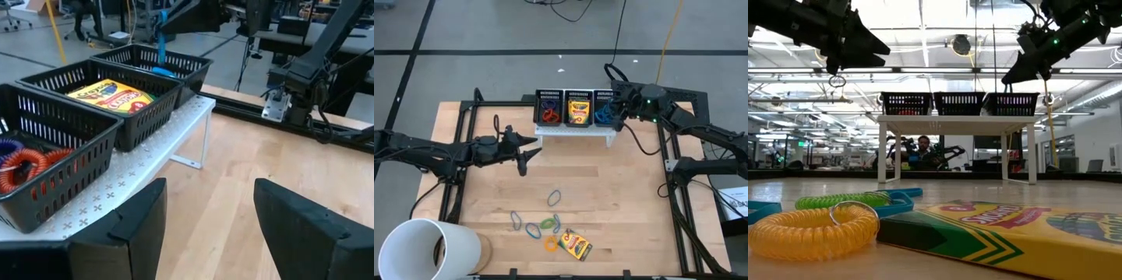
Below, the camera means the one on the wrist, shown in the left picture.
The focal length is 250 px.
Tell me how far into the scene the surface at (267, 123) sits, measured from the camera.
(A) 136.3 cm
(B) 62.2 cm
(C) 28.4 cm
B

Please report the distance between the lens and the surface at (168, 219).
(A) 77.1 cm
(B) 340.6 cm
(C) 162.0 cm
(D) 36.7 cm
D

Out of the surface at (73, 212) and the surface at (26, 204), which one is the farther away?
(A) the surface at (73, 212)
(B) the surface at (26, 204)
A

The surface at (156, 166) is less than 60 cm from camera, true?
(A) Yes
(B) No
A

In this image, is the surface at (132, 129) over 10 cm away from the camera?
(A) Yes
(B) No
A

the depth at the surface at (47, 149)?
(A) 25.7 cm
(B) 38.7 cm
A

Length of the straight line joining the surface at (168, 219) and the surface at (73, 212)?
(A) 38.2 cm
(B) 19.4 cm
B

